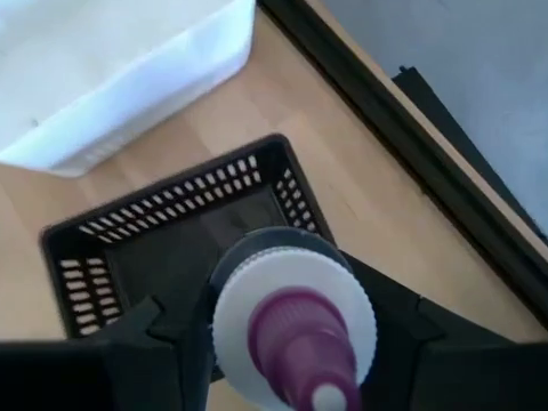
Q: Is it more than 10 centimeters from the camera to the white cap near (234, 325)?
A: No
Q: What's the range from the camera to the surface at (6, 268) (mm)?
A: It's roughly 252 millimeters from the lens.
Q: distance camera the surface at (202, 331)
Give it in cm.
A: Maybe 7.7 centimeters.
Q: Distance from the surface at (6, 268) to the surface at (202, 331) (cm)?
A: Around 25.1 centimeters, point to point.
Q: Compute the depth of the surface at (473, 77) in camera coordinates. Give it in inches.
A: The camera is 45.4 inches from the surface at (473, 77).
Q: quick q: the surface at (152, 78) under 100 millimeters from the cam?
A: No
